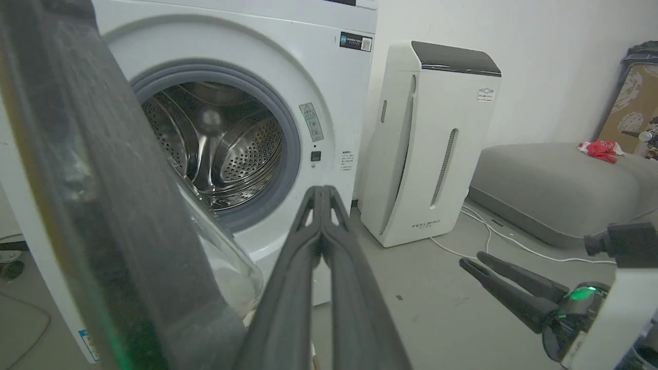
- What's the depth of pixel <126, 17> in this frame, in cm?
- ~33.5 centimetres.
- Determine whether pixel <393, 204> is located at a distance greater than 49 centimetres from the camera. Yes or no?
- Yes.
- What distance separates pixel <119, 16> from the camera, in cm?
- ~33.2 centimetres.
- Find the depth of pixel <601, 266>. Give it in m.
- ~0.988 metres.
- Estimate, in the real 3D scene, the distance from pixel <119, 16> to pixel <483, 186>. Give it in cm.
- ~155.3 centimetres.
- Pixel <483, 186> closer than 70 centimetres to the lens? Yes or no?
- No.
